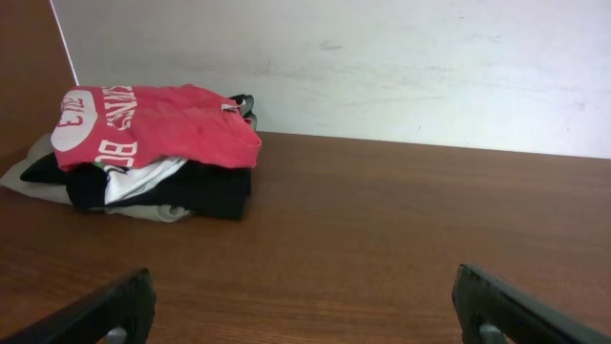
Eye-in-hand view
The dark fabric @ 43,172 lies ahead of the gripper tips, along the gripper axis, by 27.5 centimetres.
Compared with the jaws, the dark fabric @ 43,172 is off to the left.
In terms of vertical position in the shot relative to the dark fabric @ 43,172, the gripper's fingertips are further down.
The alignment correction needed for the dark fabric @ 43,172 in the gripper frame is 33.2 centimetres to the left and 9.8 centimetres down.
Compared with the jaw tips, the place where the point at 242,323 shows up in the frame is lower.
